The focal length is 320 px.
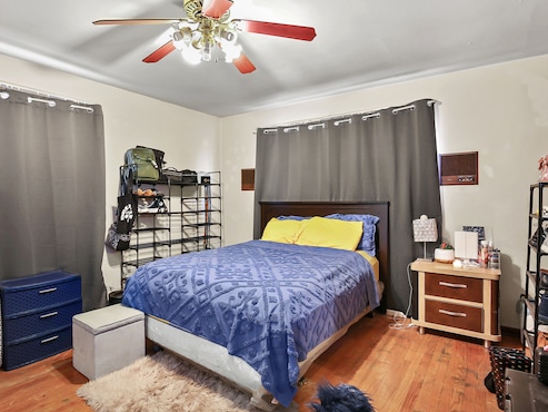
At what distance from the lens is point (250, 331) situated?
185 centimetres

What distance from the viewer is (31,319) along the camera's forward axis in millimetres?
2379

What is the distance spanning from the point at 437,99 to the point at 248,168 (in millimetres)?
2451

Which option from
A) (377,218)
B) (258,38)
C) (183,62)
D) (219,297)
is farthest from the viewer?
(377,218)

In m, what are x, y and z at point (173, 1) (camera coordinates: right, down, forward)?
(-0.63, -1.28, 1.93)

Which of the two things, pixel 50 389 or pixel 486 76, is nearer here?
pixel 50 389

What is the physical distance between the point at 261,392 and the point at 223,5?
82.4 inches

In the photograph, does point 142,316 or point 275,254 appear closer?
point 142,316

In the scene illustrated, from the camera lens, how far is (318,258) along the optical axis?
2.76 meters

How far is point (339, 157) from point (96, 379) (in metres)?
3.11

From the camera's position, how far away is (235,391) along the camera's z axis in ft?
6.74

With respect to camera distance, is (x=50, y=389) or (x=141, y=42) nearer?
(x=50, y=389)

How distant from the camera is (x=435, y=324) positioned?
2.93 metres

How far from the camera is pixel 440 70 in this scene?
3.18 meters

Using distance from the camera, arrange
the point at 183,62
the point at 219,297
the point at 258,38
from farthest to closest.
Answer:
the point at 183,62 → the point at 258,38 → the point at 219,297

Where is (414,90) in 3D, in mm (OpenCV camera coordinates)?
(1457, -1209, 3404)

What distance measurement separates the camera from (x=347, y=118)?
12.2 feet

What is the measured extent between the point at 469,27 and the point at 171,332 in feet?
10.1

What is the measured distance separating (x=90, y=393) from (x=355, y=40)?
3127 millimetres

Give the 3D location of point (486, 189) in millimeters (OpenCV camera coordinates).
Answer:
(1973, -154, 3098)

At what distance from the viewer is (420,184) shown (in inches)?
130

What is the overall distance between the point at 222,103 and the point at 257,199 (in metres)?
1.36

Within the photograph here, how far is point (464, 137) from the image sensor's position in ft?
10.4
